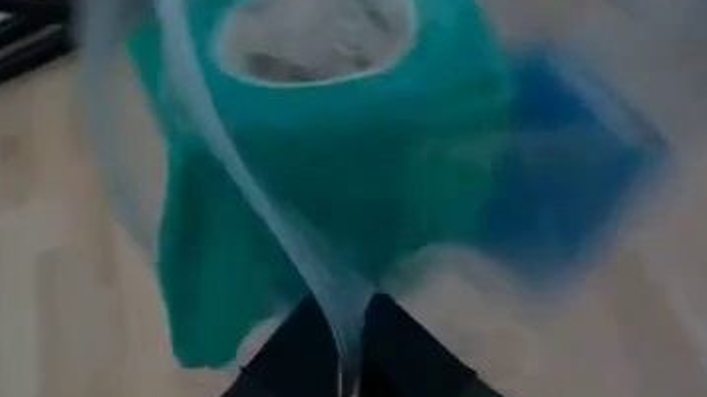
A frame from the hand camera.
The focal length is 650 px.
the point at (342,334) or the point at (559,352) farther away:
The point at (559,352)
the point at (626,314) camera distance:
0.430 metres
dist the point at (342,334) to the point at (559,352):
0.373 metres
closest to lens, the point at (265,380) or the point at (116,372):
The point at (265,380)
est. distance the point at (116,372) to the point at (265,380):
0.477 metres
